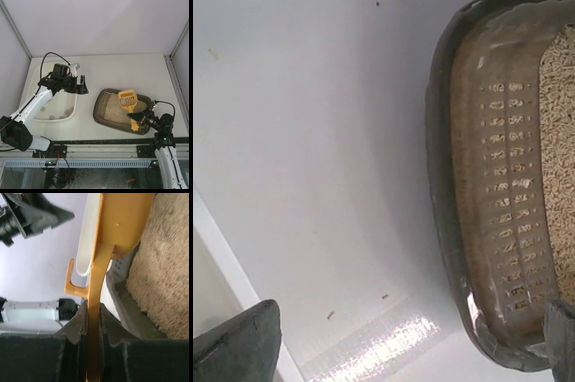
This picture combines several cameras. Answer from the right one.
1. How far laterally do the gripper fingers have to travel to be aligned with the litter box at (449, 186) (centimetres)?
About 2.2 centimetres right.
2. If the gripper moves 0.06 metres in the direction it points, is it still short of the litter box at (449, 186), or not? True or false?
true
